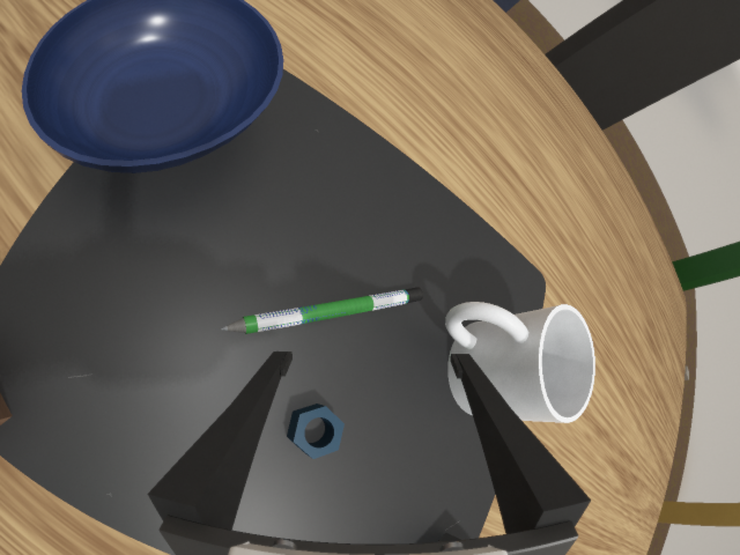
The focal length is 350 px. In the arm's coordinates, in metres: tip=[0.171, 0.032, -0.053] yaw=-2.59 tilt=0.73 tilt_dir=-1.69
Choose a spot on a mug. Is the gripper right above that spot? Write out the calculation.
Mug: pixel (524, 359)
Where the gripper would land if lowered straight down: (333, 359)
Error right in the picture ≈ 0.086 m
Error up in the picture ≈ -0.002 m
Picture right, in the arm's axes = (cos(yaw), sin(yaw)) = (cos(-2.59), sin(-2.59)) = (-0.852, -0.524)
Picture up, in the arm's axes = (-sin(yaw), cos(yaw)) = (0.524, -0.852)
Move = error right · picture right + error up · picture up = 0.086 · (-0.852, -0.524) + (-0.002) · (0.524, -0.852) = (-0.074, -0.043) m
Target = tip + move = (0.171, 0.032) + (-0.074, -0.043) = (0.097, -0.011) m
Distance to move = √((-0.074)² + (-0.043)²) = 0.086 m
Lined up (within 0.02 m)? 0.086 ≥ 0.02, so no
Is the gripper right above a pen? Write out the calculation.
Pen: pixel (323, 311)
Where the gripper would land if lowered straight down: (333, 359)
Error right in the picture ≈ -0.010 m
Error up in the picture ≈ 0.025 m
Picture right, in the arm's axes = (cos(yaw), sin(yaw)) = (cos(-2.59), sin(-2.59)) = (-0.852, -0.524)
Picture up, in the arm's axes = (-sin(yaw), cos(yaw)) = (0.524, -0.852)
Move = error right · picture right + error up · picture up = -0.010 · (-0.852, -0.524) + 0.025 · (0.524, -0.852) = (0.022, -0.016) m
Target = tip + move = (0.171, 0.032) + (0.022, -0.016) = (0.193, 0.016) m
Distance to move = √(0.022² + (-0.016)²) = 0.027 m
Lined up (within 0.02 m)? 0.027 ≥ 0.02, so no
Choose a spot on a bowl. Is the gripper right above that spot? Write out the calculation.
Bowl: pixel (150, 81)
Where the gripper would land if lowered straight down: (333, 359)
Error right in the picture ≈ -0.140 m
Error up in the picture ≈ 0.156 m
Picture right, in the arm's axes = (cos(yaw), sin(yaw)) = (cos(-2.59), sin(-2.59)) = (-0.852, -0.524)
Picture up, in the arm's axes = (-sin(yaw), cos(yaw)) = (0.524, -0.852)
Move = error right · picture right + error up · picture up = -0.140 · (-0.852, -0.524) + 0.156 · (0.524, -0.852) = (0.201, -0.060) m
Target = tip + move = (0.171, 0.032) + (0.201, -0.060) = (0.372, -0.028) m
Distance to move = √(0.201² + (-0.060)²) = 0.210 m
Lined up (within 0.02 m)? 0.210 ≥ 0.02, so no
